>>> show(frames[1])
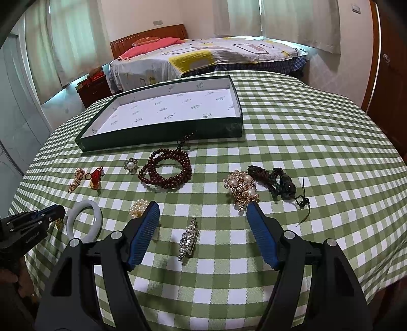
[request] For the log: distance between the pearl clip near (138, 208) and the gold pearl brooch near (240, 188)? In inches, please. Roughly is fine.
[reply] 4
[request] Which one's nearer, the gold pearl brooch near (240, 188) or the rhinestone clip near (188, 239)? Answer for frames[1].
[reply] rhinestone clip
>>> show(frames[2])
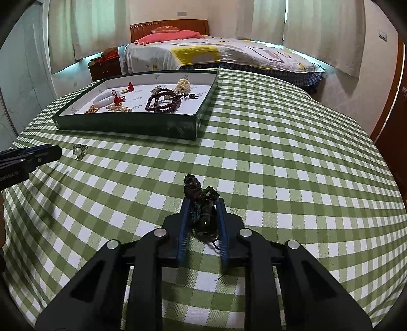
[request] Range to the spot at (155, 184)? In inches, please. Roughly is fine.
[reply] 6
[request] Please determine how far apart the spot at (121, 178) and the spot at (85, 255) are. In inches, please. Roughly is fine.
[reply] 4
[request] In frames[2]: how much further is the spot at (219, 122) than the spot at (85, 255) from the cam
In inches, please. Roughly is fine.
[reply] 5
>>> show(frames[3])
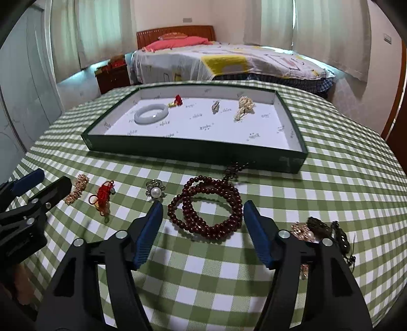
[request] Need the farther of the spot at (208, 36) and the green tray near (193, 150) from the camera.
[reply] spot at (208, 36)
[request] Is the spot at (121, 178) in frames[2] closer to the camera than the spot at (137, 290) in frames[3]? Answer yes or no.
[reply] no
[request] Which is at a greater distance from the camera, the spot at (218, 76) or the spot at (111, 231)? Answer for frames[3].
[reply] spot at (218, 76)
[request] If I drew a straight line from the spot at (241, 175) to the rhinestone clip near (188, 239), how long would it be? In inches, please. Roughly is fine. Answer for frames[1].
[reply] 3
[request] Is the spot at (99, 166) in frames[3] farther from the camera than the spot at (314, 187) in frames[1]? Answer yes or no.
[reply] yes
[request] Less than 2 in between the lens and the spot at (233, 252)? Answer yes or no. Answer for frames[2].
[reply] no
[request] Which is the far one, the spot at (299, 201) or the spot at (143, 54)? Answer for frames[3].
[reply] spot at (143, 54)
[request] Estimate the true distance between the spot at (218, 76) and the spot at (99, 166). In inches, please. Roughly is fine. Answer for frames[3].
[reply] 21
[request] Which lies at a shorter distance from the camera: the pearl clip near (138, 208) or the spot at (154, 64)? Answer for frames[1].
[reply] pearl clip near (138, 208)
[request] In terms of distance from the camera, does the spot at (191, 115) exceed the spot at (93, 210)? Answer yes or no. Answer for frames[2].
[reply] yes
